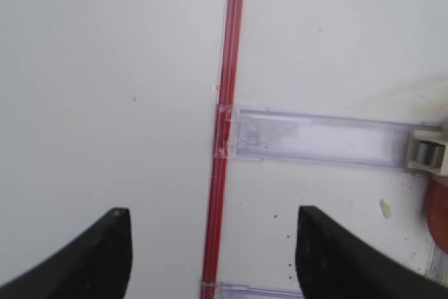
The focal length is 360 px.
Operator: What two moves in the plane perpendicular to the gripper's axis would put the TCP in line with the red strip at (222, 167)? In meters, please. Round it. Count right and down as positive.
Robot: (0.01, 0.04)
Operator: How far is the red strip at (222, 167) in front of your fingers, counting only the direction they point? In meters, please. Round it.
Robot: 0.14
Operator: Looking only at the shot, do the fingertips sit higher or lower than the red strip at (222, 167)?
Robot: Lower
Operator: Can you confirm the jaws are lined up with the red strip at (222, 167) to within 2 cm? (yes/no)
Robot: No
